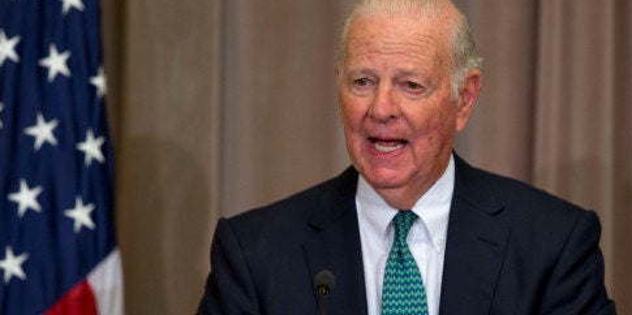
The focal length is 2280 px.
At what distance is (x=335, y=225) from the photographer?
5.99 m

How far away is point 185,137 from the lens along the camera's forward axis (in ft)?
28.5

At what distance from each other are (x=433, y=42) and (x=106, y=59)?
10.6 feet

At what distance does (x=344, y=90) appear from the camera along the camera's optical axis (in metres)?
5.87

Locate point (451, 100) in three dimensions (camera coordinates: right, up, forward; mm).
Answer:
(350, 146, 5881)

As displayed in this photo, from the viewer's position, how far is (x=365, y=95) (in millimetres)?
5776

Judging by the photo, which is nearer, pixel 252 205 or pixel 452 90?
pixel 452 90

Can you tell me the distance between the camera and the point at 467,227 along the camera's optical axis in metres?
5.83

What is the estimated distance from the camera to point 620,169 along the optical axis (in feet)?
27.5

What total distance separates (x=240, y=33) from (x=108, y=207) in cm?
153

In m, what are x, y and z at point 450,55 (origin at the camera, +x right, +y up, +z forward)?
(0.34, 0.26, 5.83)

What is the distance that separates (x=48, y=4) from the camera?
7436 mm

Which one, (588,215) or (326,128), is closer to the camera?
(588,215)

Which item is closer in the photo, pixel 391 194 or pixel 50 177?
pixel 391 194

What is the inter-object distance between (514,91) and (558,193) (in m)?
0.42

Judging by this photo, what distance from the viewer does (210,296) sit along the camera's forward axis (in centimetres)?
587

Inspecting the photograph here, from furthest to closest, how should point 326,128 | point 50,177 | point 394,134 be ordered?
point 326,128 > point 50,177 > point 394,134

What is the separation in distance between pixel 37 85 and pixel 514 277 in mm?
2281

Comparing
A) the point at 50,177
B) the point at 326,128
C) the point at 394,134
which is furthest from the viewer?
the point at 326,128

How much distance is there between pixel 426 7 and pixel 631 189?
9.08 feet

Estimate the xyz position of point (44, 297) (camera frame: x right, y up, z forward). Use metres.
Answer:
(-0.87, -0.45, 7.29)

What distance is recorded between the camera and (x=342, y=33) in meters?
6.01

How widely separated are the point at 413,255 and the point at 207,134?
292 cm
